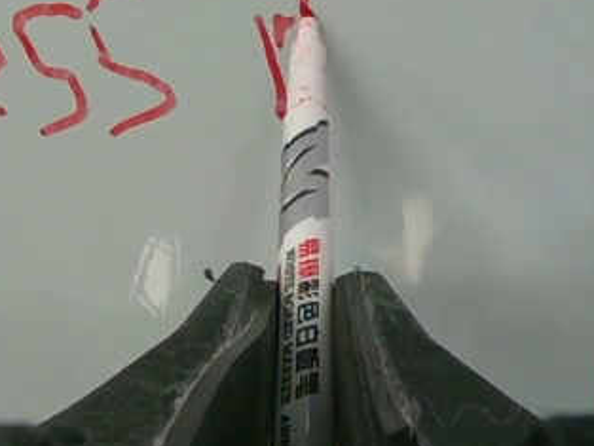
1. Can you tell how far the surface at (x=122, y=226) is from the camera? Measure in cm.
20.9 cm.
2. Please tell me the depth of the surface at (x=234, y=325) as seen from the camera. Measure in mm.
110 mm.
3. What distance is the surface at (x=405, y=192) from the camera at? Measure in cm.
19.8 cm.
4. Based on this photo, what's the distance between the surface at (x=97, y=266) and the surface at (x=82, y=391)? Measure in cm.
3.8 cm.
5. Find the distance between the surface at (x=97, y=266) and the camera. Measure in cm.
21.3 cm.
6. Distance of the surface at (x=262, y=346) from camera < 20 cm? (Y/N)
Y.
